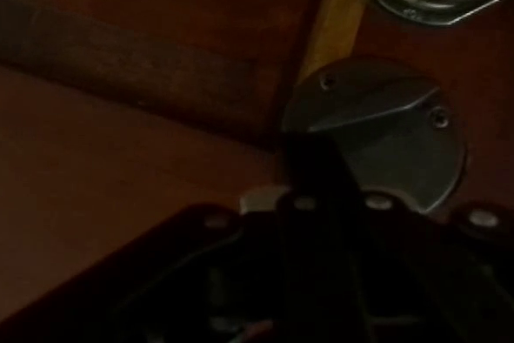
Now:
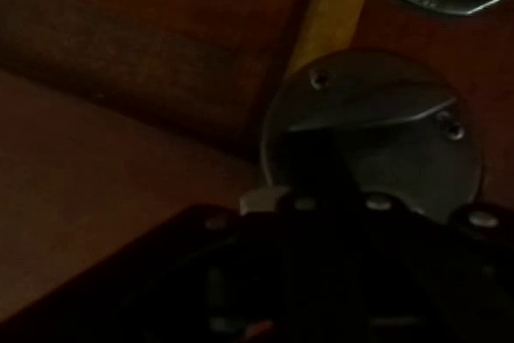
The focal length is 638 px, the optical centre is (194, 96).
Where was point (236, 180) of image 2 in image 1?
[262, 169]
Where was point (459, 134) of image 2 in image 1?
[444, 123]
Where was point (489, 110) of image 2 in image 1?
[469, 104]
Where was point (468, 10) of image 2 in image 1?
[448, 22]
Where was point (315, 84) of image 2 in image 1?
[324, 86]
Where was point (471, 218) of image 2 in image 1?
on the gripper
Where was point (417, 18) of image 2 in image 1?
[406, 30]
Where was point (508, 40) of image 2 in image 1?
[482, 46]
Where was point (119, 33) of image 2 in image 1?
[153, 51]
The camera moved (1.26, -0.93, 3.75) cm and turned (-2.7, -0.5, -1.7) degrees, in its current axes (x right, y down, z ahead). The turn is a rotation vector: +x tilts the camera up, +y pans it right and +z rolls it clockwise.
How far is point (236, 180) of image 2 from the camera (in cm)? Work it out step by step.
Same point in image 1: (262, 169)
Lens distortion: small
Without the rotation = (262, 169) rotated by (2.7, 0.5, 1.7) degrees = (266, 141)
Disparity in y = 141 − 180 = -39 px
Pixels from centre = 141 − 96 = 45 px
Depth = (focal length × move down − pixels from centre × move ahead) ÷ disparity = (638 × (-0.93) − 45 × 3.75) ÷ (-39) = (-593.34 − 168.75) ÷ (-39) = -762.09 ÷ (-39) = 19.5 cm
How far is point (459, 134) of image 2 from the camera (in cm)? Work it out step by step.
Same point in image 1: (444, 123)
Lens distortion: small
Without the rotation = (444, 123) rotated by (2.7, 0.5, 1.7) degrees = (450, 100)
Disparity in y = 100 − 134 = -34 px
Pixels from centre = 100 − 96 = 4 px
Depth = (focal length × move down − pixels from centre × move ahead) ÷ disparity = (638 × (-0.93) − 4 × 3.75) ÷ (-34) = (-593.34 − 15) ÷ (-34) = -608.34 ÷ (-34) = 17.9 cm
